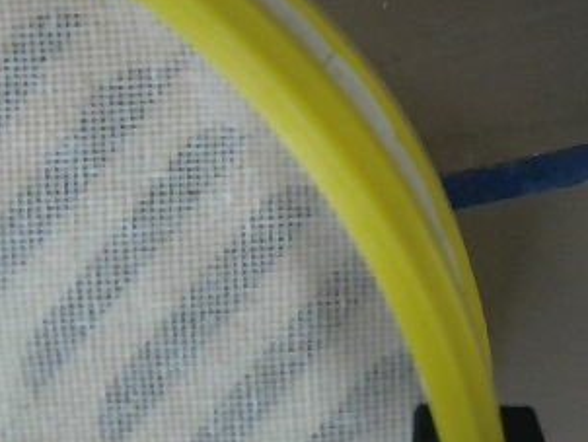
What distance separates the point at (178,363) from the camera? The depth is 0.160 metres.
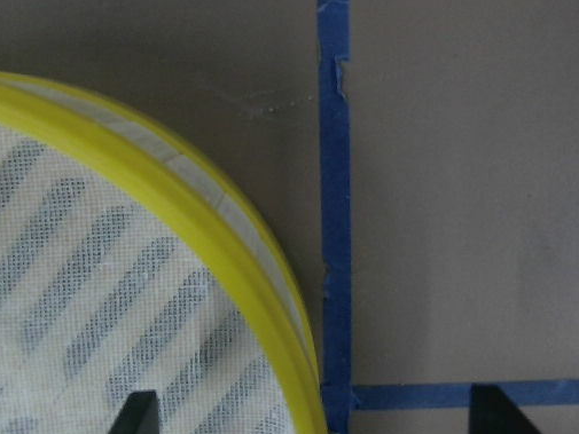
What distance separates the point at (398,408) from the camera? The depth is 0.195 metres.
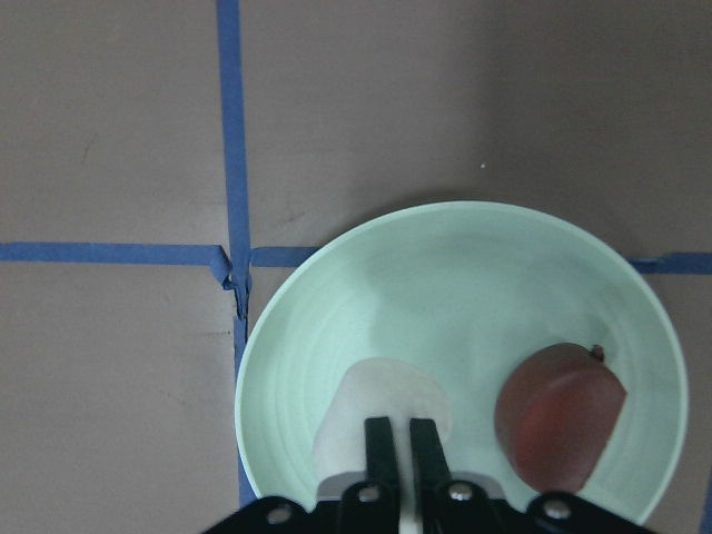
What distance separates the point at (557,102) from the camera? The depth is 0.222 metres.
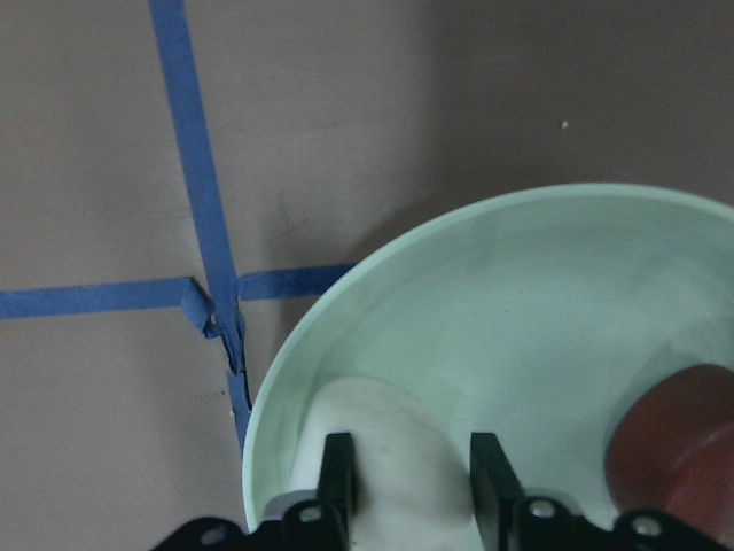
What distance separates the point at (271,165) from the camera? The depth is 0.164 metres.
